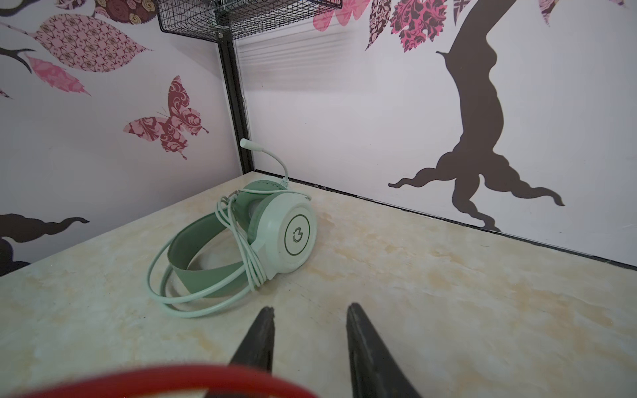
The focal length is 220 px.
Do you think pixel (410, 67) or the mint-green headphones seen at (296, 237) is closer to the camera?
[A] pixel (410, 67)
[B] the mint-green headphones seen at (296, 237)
B
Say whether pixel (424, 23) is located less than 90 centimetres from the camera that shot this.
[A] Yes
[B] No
A
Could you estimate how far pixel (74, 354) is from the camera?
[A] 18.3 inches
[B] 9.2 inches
B
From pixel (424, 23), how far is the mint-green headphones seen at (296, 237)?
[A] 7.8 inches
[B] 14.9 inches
B
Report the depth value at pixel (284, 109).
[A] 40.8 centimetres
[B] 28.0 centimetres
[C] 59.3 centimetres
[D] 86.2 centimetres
C
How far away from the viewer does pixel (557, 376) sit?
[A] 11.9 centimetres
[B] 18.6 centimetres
B
